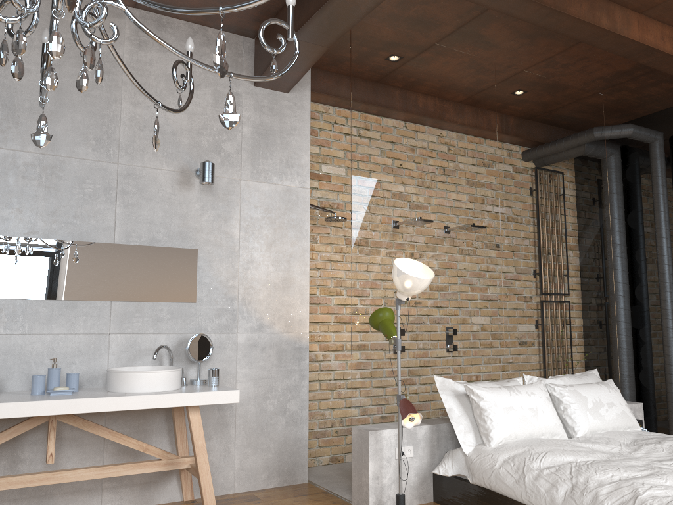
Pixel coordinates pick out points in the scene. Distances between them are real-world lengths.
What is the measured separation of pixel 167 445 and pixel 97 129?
2.15 m

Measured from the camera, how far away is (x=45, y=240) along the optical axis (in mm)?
3632

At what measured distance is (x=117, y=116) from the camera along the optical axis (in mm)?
3941

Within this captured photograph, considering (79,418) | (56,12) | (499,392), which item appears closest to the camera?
(56,12)

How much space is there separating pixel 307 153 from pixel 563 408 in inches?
106

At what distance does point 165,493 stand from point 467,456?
1974 mm

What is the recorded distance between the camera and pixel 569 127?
529cm

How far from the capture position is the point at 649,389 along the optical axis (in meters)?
5.93

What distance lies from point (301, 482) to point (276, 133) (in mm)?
2635

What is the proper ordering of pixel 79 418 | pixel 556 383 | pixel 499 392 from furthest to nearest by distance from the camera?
pixel 556 383
pixel 499 392
pixel 79 418

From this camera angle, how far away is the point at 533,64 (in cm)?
495

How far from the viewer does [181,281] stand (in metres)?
4.02

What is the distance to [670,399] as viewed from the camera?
5.49 m

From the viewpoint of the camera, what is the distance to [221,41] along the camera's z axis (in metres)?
1.48

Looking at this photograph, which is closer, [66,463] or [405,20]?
[66,463]

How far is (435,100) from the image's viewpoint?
453 centimetres

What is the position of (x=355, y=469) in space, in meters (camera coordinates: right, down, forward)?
(0.13, 1.41, 3.78)

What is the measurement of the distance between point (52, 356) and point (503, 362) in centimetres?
323

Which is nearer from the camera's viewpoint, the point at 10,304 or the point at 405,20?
the point at 10,304

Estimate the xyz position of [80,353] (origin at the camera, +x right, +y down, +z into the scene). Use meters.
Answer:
(-1.61, 0.63, 3.67)

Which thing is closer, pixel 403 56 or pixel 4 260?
pixel 4 260

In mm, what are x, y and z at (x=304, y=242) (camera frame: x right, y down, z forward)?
(-248, -79, 4540)

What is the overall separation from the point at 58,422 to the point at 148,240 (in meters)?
1.26
